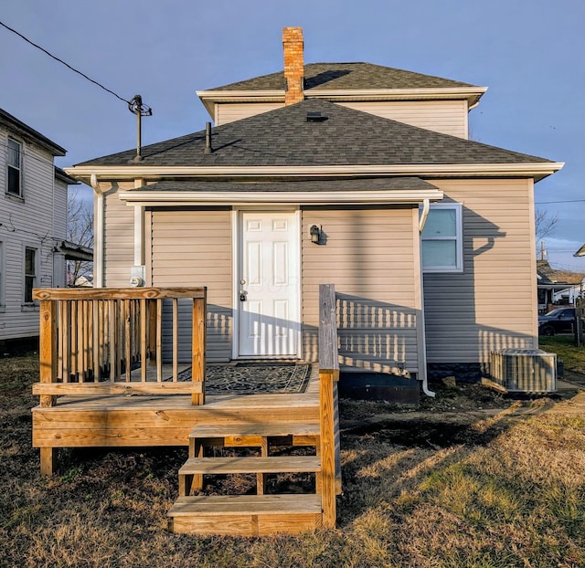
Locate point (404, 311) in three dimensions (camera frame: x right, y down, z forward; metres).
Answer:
(1.51, 0.38, 5.59)

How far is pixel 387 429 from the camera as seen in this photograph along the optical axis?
4426mm

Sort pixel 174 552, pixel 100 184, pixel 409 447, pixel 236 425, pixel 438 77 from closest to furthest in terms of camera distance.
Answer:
1. pixel 174 552
2. pixel 236 425
3. pixel 409 447
4. pixel 100 184
5. pixel 438 77

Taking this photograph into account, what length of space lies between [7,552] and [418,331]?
4.69 m

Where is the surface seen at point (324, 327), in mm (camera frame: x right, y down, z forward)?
(243, 325, 3096)

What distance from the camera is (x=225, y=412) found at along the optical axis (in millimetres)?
3289

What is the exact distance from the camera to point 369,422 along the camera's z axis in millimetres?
4703

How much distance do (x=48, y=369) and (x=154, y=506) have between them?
1370 millimetres

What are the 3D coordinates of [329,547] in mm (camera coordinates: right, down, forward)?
(211, 1504, 2361)

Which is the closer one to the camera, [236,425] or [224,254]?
[236,425]

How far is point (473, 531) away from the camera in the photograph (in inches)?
98.2

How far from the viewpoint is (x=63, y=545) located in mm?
2371

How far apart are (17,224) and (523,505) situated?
516 inches

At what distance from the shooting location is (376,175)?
6.54 m

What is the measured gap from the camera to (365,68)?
1082 cm

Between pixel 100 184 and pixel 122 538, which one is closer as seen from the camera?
pixel 122 538

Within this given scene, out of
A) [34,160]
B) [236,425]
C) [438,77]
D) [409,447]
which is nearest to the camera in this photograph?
[236,425]

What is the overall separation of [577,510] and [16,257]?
514 inches

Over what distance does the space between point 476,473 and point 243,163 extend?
16.9 ft

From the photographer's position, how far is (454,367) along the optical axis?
22.3ft

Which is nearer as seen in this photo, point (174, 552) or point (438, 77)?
point (174, 552)

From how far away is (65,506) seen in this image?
282 cm

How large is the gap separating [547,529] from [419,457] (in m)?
1.17
